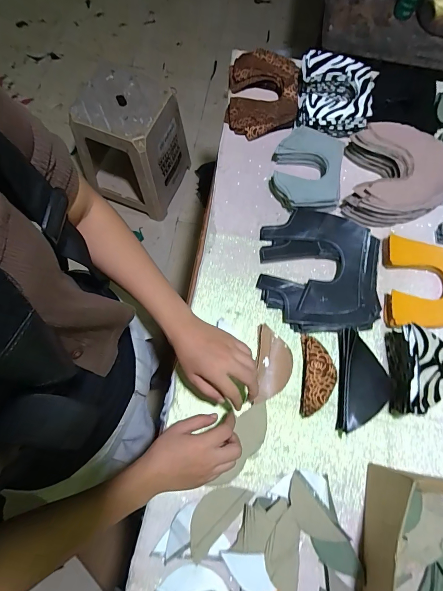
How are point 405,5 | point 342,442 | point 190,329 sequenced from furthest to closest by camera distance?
point 405,5
point 342,442
point 190,329

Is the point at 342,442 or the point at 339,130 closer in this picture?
the point at 342,442

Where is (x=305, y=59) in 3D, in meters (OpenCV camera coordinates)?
(0.160, -0.453, 0.631)

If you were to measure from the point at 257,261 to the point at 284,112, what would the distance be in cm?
30.0

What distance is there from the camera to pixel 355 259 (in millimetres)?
547

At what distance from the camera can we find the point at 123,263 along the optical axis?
1.306 feet

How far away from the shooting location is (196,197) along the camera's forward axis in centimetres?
139.7

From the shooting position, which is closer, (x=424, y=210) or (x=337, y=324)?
(x=337, y=324)

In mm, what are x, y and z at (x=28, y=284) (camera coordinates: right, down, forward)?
(-139, -8, 237)

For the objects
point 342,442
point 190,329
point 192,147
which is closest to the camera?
point 190,329

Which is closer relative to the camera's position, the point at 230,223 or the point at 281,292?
the point at 281,292

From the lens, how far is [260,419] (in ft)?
1.605

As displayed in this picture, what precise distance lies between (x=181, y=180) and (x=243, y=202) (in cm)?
90.0

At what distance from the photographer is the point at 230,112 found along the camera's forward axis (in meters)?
0.637

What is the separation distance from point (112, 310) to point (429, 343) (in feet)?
1.372

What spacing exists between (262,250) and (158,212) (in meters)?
0.857

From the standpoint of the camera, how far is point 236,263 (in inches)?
22.27

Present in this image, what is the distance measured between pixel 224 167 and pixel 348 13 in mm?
511

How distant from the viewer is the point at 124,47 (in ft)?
5.390

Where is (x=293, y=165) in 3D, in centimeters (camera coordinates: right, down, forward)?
(13.8, -24.8, 63.1)

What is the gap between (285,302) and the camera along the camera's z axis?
0.528 meters

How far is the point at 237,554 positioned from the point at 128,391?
252 millimetres

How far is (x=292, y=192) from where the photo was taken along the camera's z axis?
1.872ft
